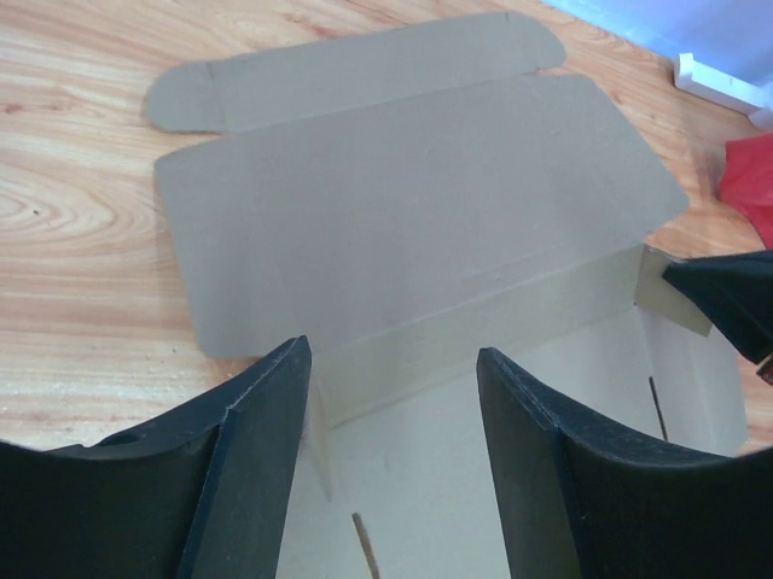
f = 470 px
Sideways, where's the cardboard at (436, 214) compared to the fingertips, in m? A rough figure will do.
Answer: Maybe 0.03 m right.
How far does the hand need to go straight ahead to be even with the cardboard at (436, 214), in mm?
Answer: I'd say 192 mm.
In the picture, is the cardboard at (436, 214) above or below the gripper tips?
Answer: In the picture, the cardboard at (436, 214) is above the gripper tips.
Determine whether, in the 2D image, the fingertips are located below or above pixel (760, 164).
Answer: The fingertips appear below pixel (760, 164) in the 2D image.
